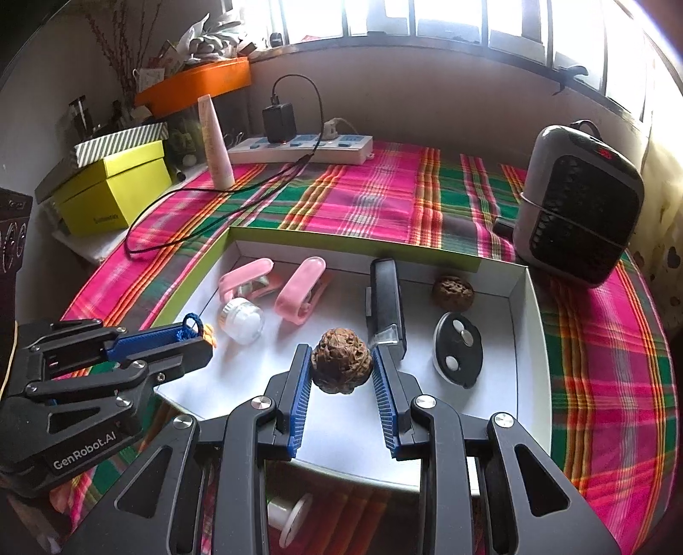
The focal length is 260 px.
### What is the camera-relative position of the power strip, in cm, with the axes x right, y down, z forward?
(1.1, -19.7, 34.2)

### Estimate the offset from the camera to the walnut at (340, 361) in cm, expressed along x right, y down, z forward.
(0.0, 3.1, 10.5)

